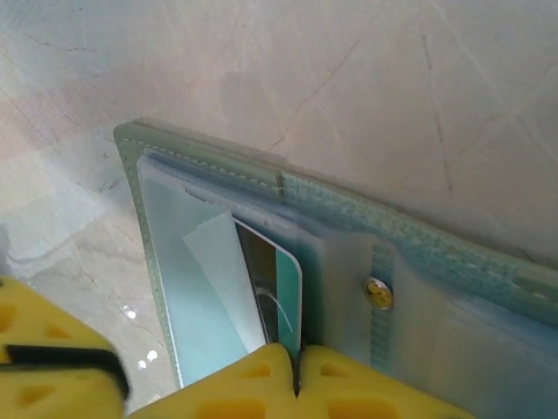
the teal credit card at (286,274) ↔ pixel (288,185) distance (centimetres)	1.7
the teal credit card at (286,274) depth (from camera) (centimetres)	8.7
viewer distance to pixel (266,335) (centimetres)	10.0
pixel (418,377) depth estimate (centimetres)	8.0
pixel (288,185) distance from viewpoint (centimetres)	8.6
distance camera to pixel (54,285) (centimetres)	26.3
